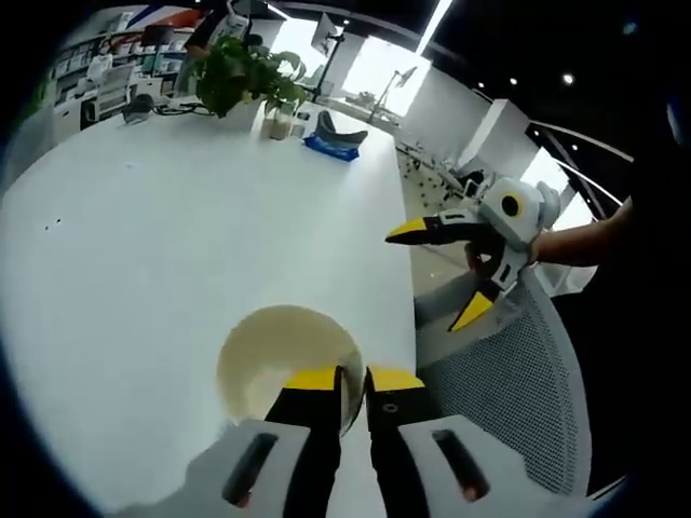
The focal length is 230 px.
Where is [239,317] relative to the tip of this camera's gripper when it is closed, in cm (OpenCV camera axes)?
(-11.2, 1.1, 8.6)

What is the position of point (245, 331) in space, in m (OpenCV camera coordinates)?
(-0.052, 0.037, 0.101)

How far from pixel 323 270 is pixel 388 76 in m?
5.728

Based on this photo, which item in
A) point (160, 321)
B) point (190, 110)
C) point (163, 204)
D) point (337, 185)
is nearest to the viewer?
point (160, 321)

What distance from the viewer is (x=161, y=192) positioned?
0.272m

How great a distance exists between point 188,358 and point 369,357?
192mm

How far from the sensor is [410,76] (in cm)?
204.7

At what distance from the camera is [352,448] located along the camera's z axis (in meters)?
0.158

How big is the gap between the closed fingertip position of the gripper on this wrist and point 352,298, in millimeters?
170

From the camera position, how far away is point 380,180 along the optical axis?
0.662 meters

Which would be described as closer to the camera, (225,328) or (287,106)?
(225,328)

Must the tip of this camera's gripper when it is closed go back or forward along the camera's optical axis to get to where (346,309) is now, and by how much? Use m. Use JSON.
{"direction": "forward", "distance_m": 0.153}

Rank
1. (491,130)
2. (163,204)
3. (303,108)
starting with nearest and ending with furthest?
(163,204) < (303,108) < (491,130)

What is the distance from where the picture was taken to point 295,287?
26.9 cm

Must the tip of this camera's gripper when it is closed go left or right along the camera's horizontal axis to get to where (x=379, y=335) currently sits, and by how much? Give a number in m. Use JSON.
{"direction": "right", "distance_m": 0.038}

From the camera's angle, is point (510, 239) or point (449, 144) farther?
point (449, 144)

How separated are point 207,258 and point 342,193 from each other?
332 millimetres

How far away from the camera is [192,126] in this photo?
0.486m

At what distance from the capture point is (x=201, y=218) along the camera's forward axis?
0.276 m

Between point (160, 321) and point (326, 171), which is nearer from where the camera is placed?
point (160, 321)

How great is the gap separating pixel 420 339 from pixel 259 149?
1.840 ft

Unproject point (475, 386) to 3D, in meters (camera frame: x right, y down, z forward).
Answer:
(0.156, 0.160, 0.220)

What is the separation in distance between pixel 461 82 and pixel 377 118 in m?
3.267

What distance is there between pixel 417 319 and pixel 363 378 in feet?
0.848

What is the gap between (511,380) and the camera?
0.194 m

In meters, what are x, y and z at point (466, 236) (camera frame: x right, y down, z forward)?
(0.148, -0.027, 0.263)

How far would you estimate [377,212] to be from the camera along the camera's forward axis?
49.9cm
